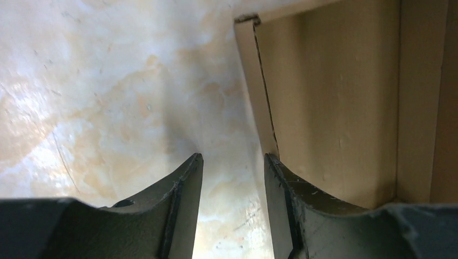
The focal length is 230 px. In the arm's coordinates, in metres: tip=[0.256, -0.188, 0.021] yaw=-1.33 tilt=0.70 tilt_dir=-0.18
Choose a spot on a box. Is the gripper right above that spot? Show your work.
Box: pixel (350, 60)
Spot straight below the gripper: (227, 154)
Offset right in the image ≈ 0.094 m
Offset up in the image ≈ 0.063 m
Image right, in the arm's axes = (cos(yaw), sin(yaw)) = (cos(-1.33), sin(-1.33)) = (0.238, -0.971)
Image up, in the arm's axes = (-sin(yaw), cos(yaw)) = (0.971, 0.238)
Move = offset right * image right + offset up * image up = 0.094 * (0.238, -0.971) + 0.063 * (0.971, 0.238) = (0.084, -0.076) m
Target = tip + move = (0.256, -0.188) + (0.084, -0.076) = (0.340, -0.264) m
Length of the move = sqrt(0.084^2 + (-0.076)^2) = 0.113 m
Lined up (within 0.02 m)? 0.113 >= 0.02, so no
